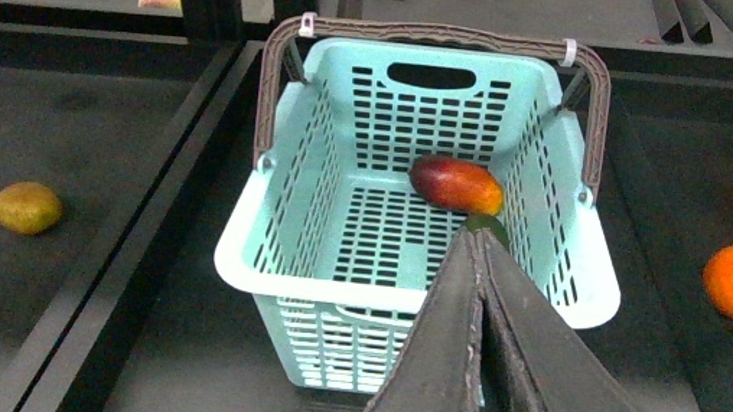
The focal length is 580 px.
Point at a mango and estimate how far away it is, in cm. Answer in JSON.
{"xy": [456, 186], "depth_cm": 70.1}
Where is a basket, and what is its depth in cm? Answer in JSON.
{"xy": [579, 281], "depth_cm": 44.0}
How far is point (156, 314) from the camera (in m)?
0.581
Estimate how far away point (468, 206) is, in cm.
70.4
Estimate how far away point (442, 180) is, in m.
0.705
